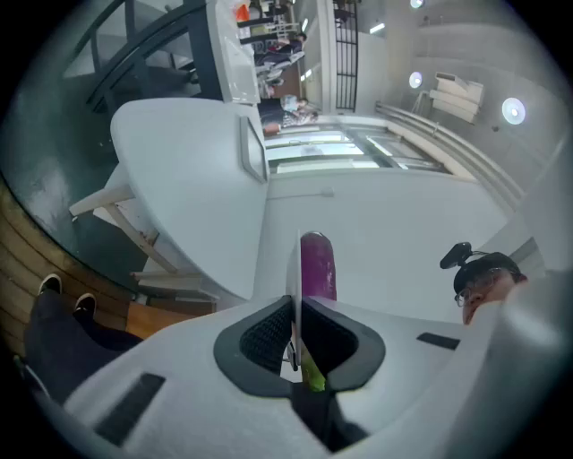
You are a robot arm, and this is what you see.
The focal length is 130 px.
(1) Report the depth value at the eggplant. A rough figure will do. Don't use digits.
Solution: Twelve centimetres.
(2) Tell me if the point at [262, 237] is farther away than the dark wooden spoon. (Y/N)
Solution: Can't see any dark wooden spoon.
